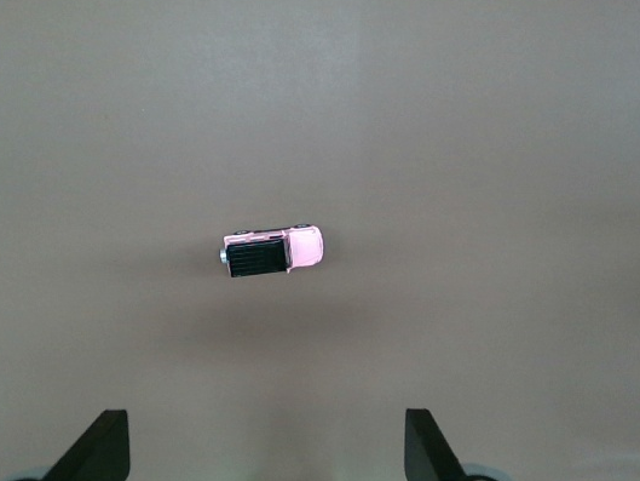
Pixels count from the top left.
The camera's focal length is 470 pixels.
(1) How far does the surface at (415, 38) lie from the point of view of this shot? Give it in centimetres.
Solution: about 58.7 cm
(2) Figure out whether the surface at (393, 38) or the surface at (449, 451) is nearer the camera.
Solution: the surface at (449, 451)
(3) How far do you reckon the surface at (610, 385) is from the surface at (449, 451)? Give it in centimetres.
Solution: about 74.7 cm
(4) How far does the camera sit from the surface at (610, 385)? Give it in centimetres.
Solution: about 72.9 cm
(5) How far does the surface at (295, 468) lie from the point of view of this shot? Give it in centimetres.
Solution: about 70.5 cm
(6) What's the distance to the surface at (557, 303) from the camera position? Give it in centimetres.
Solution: about 68.8 cm
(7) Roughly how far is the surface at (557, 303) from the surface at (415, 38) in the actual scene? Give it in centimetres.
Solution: about 42.1 cm
